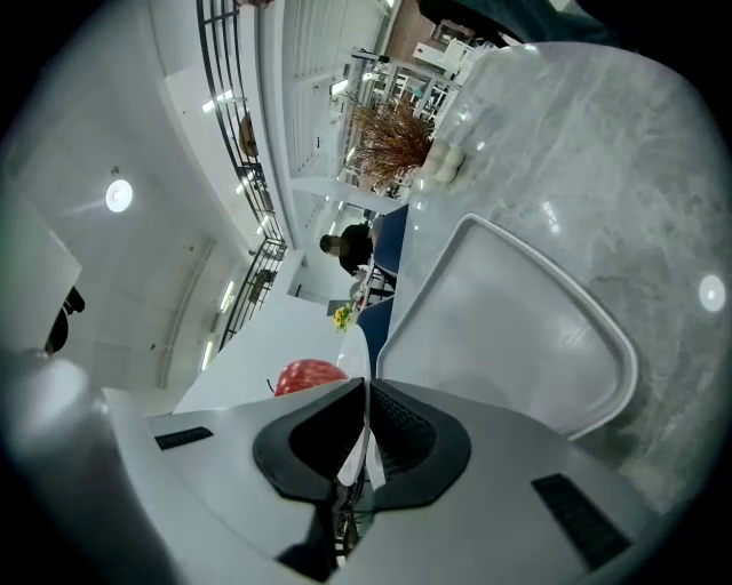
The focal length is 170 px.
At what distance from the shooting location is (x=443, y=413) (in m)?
0.064

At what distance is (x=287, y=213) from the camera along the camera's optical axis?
3355 mm

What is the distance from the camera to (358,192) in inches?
100.61

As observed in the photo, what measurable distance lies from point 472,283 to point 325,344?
2.853 m

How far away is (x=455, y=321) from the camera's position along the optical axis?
8.17 inches

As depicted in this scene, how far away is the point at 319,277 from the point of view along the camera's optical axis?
4.584m

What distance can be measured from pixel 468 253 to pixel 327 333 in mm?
2865

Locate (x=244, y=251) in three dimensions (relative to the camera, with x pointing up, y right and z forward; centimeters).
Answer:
(143.2, -392.8, 475.3)

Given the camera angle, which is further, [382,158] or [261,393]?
[261,393]

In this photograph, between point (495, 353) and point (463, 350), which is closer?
point (495, 353)

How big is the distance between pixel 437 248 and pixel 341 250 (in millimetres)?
1302

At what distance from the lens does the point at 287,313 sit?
278.0cm

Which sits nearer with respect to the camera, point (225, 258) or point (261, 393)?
point (261, 393)

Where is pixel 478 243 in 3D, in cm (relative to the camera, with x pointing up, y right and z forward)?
(7.2, 15.1, 20.5)

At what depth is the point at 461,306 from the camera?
0.206m

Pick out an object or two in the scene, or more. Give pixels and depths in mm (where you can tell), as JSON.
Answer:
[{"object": "apple", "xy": [305, 374]}, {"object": "tray", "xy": [503, 333], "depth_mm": 135}]

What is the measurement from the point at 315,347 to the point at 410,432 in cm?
290.1

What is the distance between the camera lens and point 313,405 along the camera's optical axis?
7.4 cm
